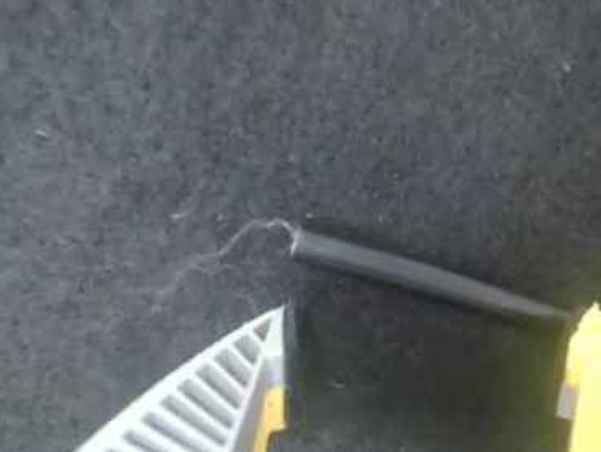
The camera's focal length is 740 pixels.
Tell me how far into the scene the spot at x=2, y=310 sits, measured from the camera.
Approx. 124 mm

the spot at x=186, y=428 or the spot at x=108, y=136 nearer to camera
The spot at x=186, y=428

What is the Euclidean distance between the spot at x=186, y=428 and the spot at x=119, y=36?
Approx. 56 mm

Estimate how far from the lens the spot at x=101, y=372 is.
Approx. 126 mm

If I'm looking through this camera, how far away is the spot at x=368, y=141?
Approx. 112 mm

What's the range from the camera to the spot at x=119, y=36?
Approx. 110 mm

